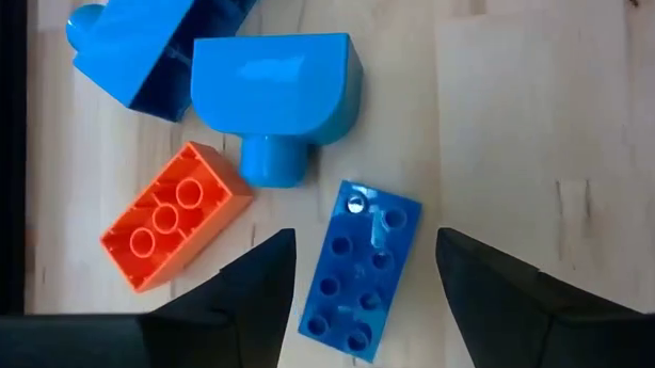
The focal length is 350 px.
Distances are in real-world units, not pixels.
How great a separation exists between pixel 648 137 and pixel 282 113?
0.138m

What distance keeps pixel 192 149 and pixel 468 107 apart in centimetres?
11.9

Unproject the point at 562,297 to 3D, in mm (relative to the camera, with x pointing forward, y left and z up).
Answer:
(62, -43, -21)

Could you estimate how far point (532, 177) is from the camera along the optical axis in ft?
0.447

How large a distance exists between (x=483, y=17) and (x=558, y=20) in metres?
0.028

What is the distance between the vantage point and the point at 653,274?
0.411ft

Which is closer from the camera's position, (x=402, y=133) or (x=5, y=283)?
(x=402, y=133)

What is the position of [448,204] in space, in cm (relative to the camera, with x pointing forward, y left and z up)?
(14.4, -5.1, -0.8)

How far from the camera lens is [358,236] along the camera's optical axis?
132 millimetres

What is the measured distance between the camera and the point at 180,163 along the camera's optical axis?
0.151 metres

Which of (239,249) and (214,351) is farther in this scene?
(239,249)

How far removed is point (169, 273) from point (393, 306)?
10.3cm

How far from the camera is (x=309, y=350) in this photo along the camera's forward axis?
156 millimetres

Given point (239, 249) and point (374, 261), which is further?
point (239, 249)

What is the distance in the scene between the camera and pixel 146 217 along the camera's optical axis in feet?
0.512

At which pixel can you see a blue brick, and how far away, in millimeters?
[360,270], 131 millimeters

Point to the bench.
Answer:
(523,118)

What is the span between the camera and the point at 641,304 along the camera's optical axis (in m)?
0.126

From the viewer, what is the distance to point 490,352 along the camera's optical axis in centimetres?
7.6
